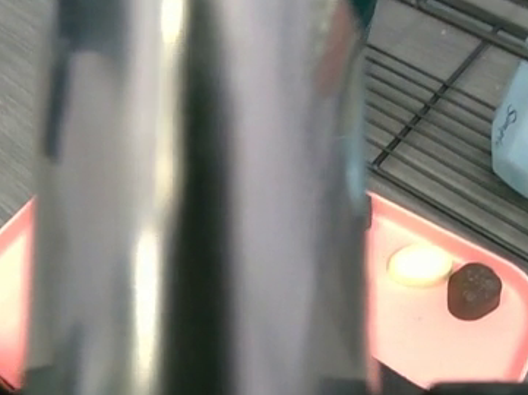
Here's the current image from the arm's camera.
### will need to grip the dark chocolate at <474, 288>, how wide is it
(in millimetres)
29 mm.

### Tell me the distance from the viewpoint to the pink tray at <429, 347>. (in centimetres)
32.4 cm.

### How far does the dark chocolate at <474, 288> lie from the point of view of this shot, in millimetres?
326 mm.

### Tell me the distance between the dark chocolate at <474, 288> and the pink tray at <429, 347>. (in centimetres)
4.2 cm.

